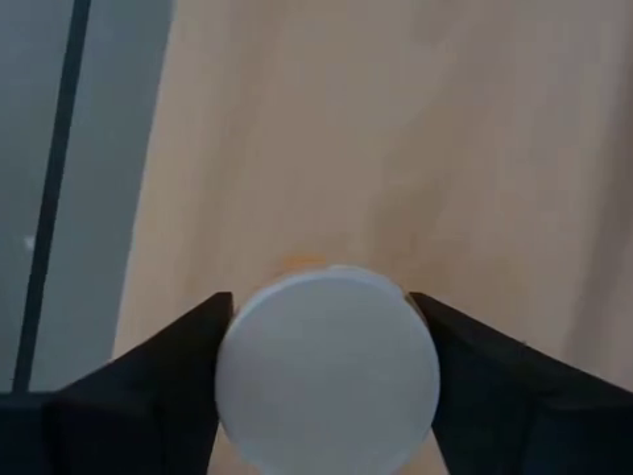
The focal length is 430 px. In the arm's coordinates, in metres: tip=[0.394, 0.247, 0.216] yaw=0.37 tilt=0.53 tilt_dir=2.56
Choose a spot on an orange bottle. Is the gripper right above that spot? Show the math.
Orange bottle: pixel (326, 376)
Spot straight below the gripper: (325, 316)
Gap right in the picture ≈ 0.006 m
Gap up in the picture ≈ -0.009 m
Picture right, in the arm's axes = (cos(yaw), sin(yaw)) = (cos(0.37), sin(0.37)) = (0.932, 0.362)
Picture up, in the arm's axes = (-sin(yaw), cos(yaw)) = (-0.362, 0.932)
Move = gap right × picture right + gap up × picture up = 0.006 × (0.932, 0.362) + (-0.009) × (-0.362, 0.932) = (0.009, -0.006) m
Goal = tip + move = (0.394, 0.247) + (0.009, -0.006) = (0.403, 0.241) m
Length of the move = √(0.009² + (-0.006)²) = 0.011 m
Lined up (within 0.02 m)? 0.011 < 0.02, so yes
